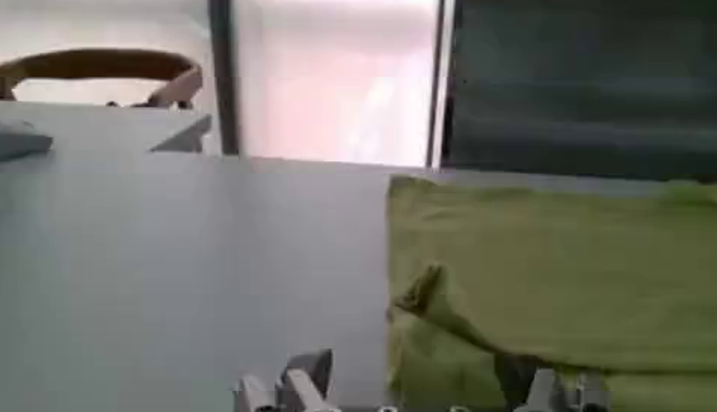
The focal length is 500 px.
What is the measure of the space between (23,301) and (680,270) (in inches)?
16.81

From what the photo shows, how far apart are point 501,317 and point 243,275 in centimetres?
16.5

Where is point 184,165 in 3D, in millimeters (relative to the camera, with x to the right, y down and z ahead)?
(-179, -41, 531)

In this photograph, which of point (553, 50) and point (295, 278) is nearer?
point (295, 278)

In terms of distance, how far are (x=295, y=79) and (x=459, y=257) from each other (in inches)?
56.41

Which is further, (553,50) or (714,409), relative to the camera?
(553,50)

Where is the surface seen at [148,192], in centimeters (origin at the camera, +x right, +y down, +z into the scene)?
(-18.7, -1.1, 45.7)

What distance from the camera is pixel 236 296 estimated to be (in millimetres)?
303

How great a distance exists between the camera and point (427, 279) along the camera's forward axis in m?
0.27

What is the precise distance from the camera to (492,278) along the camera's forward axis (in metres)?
0.33

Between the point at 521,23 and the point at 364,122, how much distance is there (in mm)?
586

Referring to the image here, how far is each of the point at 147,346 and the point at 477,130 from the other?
2.914ft

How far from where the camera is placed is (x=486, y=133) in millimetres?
1038

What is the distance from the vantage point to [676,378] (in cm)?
23.7

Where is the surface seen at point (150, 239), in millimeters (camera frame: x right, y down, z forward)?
(-152, 25, 372)

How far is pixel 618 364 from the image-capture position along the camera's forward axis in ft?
0.81

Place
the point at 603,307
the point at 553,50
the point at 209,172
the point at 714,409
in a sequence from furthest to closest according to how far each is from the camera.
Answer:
the point at 553,50 → the point at 209,172 → the point at 603,307 → the point at 714,409

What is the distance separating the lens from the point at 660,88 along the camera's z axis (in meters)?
1.33

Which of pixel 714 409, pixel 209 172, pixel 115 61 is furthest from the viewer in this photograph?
pixel 115 61

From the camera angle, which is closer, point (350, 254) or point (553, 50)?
point (350, 254)

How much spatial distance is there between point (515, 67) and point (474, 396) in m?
1.29

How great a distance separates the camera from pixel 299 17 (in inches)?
63.49

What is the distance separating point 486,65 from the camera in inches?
54.33
